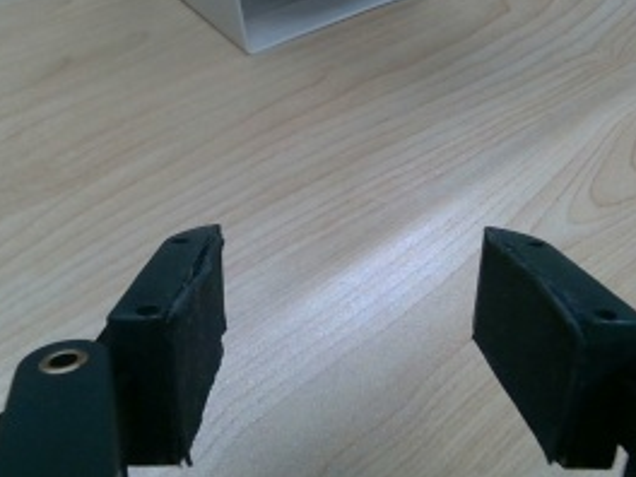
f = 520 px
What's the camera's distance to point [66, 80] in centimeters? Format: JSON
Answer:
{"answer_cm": 25.0}
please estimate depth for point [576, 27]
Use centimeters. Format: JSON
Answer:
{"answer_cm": 28.8}
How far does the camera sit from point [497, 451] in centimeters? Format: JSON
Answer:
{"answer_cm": 14.2}
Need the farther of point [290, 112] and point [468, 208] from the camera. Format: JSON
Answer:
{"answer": "point [290, 112]"}
